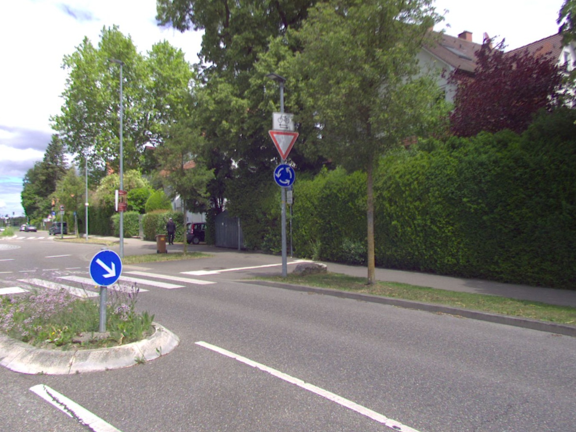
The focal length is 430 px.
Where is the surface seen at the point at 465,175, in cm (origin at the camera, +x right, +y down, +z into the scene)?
(470, -105, 1192)

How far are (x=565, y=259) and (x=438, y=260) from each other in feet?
10.5

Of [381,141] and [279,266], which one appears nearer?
[381,141]

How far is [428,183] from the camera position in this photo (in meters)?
12.9

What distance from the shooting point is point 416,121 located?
28.1ft

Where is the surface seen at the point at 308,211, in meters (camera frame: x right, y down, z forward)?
(0.78, -0.17, 17.47)

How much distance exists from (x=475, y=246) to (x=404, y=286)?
101 inches

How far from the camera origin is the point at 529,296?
925 centimetres

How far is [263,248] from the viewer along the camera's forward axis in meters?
20.3

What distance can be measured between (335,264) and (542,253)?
266 inches

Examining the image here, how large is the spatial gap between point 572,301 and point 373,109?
17.6 ft

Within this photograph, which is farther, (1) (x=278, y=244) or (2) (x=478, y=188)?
(1) (x=278, y=244)

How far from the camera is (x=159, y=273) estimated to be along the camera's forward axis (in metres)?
12.8

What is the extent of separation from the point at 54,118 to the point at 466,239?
49.7 meters

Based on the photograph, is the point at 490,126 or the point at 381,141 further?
the point at 490,126

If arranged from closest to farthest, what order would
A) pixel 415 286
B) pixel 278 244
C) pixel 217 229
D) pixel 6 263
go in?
pixel 415 286 → pixel 6 263 → pixel 278 244 → pixel 217 229

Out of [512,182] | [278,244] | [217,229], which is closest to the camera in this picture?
[512,182]

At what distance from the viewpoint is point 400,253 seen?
13.6m

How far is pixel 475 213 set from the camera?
11.7m

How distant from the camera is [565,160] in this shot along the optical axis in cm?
1013

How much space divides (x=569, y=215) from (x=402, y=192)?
4526mm

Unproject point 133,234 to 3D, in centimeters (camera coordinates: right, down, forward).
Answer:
(-1411, 162, 3809)

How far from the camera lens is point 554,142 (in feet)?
34.3
